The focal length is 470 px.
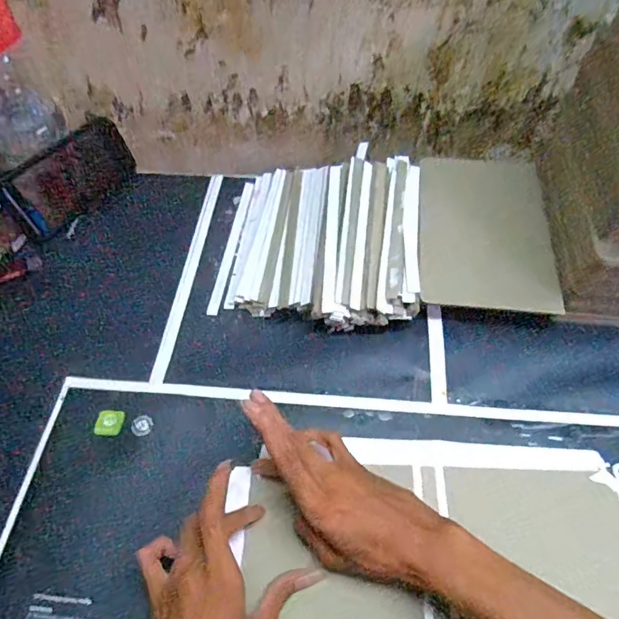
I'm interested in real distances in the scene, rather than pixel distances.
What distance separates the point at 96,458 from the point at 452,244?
1.668 feet

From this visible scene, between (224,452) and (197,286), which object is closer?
(224,452)

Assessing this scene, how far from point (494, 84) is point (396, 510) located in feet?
1.776

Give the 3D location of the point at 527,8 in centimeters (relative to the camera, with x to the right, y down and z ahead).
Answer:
(24.7, -34.0, 54.8)

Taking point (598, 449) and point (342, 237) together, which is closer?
point (598, 449)

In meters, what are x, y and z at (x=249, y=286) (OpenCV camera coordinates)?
(-0.067, -0.026, 0.531)

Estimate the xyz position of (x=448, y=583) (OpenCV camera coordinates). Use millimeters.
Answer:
(93, 184, 314)

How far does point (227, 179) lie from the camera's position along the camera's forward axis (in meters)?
0.648

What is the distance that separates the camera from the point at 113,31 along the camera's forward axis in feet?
1.919

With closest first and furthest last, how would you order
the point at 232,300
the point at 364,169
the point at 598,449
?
1. the point at 598,449
2. the point at 232,300
3. the point at 364,169

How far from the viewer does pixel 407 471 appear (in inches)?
16.62

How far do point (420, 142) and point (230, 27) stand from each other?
0.944ft

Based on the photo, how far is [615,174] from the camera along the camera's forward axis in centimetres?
51.0

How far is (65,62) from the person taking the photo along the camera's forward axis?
0.615 metres

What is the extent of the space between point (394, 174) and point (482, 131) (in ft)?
0.590

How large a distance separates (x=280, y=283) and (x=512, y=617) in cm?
35.4

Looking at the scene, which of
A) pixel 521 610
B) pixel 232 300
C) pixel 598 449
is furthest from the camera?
pixel 232 300

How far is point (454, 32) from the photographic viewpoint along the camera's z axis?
0.573 meters

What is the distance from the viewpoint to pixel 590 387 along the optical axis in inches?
18.66

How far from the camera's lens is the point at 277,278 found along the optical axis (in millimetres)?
525

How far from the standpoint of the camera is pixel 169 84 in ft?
2.076

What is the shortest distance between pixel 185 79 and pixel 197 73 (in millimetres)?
18

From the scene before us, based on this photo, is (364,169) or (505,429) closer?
(505,429)
